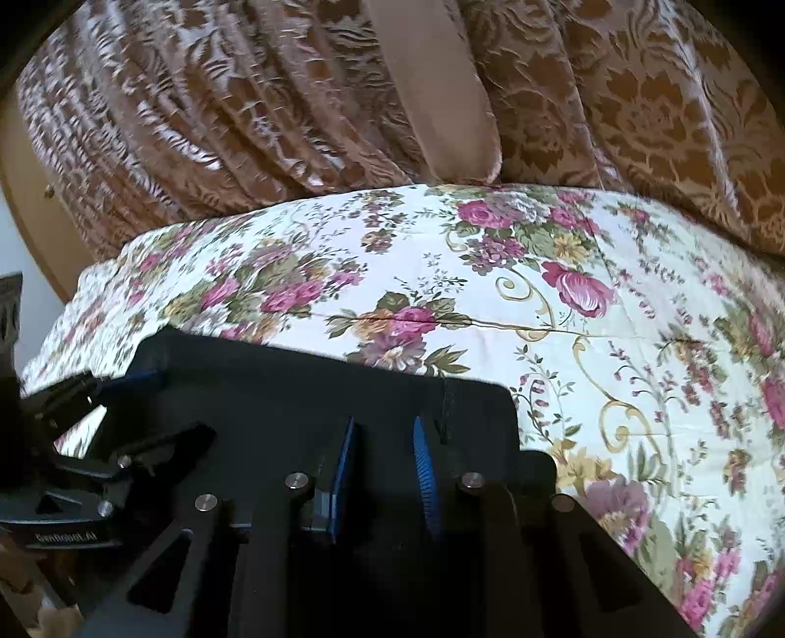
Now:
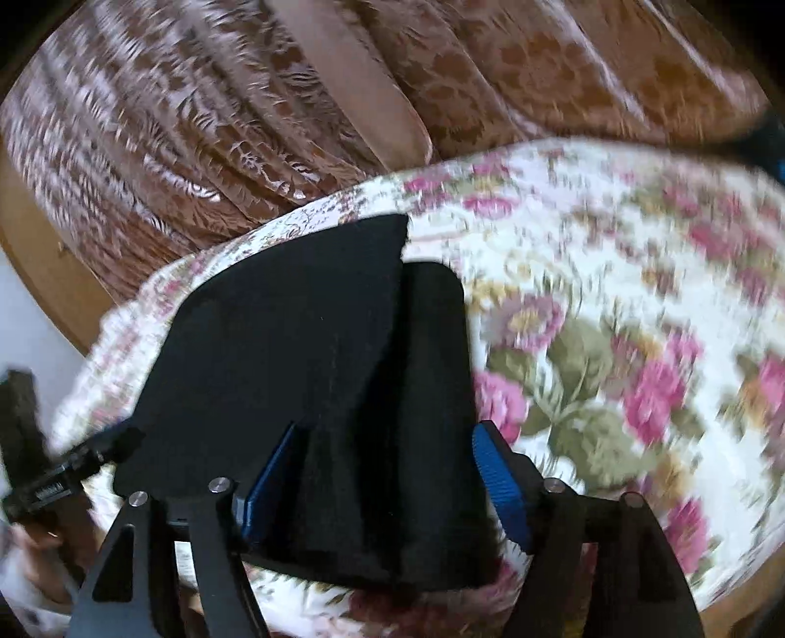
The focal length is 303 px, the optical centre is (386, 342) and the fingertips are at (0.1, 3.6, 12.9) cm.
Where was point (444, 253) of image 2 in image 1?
[523, 372]
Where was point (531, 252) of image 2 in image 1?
[631, 394]
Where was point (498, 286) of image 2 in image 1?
[589, 462]
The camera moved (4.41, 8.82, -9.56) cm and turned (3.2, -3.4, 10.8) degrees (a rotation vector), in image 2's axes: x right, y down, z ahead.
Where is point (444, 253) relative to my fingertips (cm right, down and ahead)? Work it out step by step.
Same point in image 1: (523, 372)
Lens distortion: small
Corrected for the turn = (523, 372) rotated by (-3.2, 3.4, -10.8) degrees = (551, 361)
Disparity in y = 361 - 253 = 108 px
Pixels from centre = 361 - 342 = 19 px
Depth = (focal length * move down - pixels from centre * move ahead) / disparity = (303 * 8.82 - 19 * (-9.56)) / 108 = (2672.46 - (-181.64)) / 108 = 2854.1 / 108 = 26.4 cm
Right of the camera ≈ 5.3 cm
Down from the camera ≈ -8.1 cm
Offset = (right, down, depth) - fingertips = (5.3, -8.1, 26.4) - (0.1, 3.6, 12.9) = (5.2, -11.7, 13.5) cm
Between the fingers? no
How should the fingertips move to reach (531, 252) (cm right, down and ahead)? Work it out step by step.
Same point in image 1: (631, 394)
Lens distortion: too large to triangulate
Estimated depth ≈ 22.9 cm
Right of the camera ≈ 12.4 cm
Down from the camera ≈ -7.8 cm
Offset = (right, down, depth) - fingertips = (12.4, -7.8, 22.9) - (0.1, 3.6, 12.9) = (12.3, -11.4, 10.0) cm
Between the fingers? no
